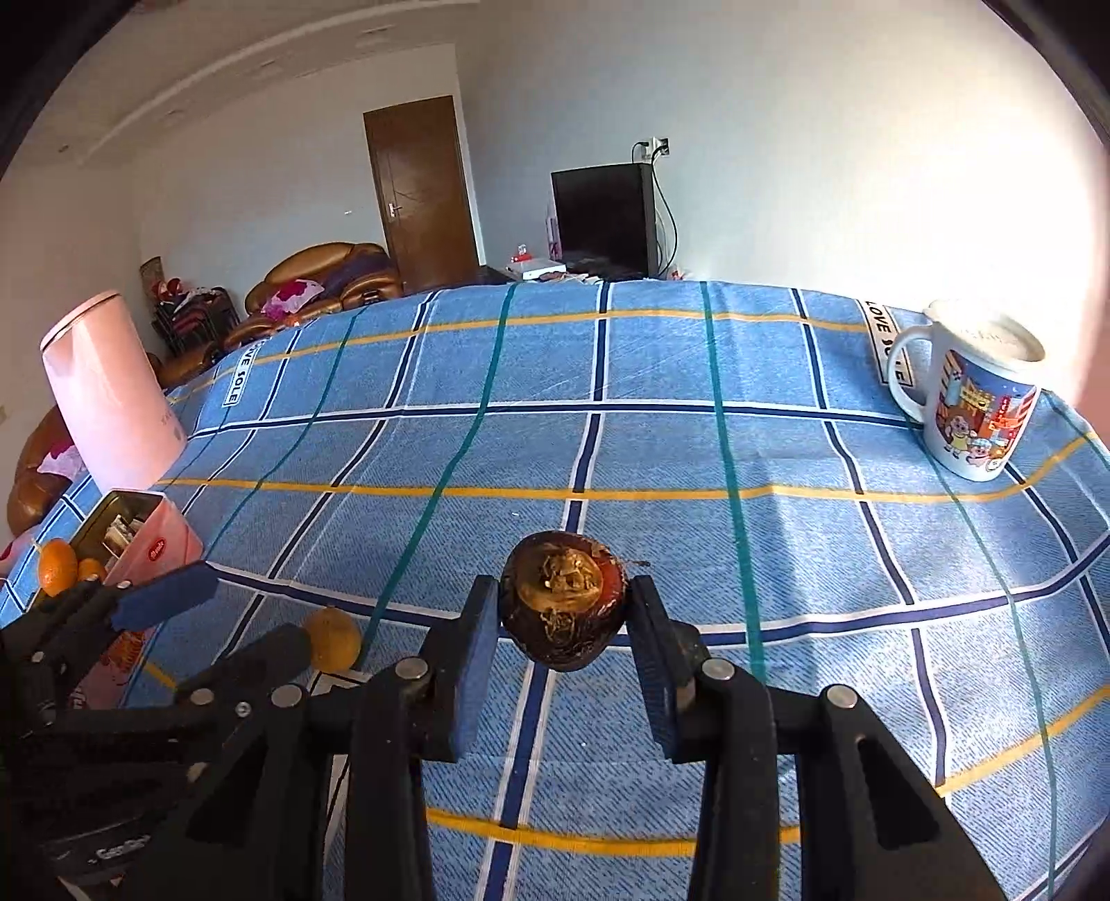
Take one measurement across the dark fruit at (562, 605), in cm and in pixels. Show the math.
True span ≈ 4.0 cm
Endpoints: (559, 671), (566, 532)
Span in the image = √((566 - 559)² + (671 - 532)²) = 139 px
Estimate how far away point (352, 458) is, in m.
0.269
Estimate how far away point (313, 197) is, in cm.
281.8
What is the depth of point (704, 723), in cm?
6.4
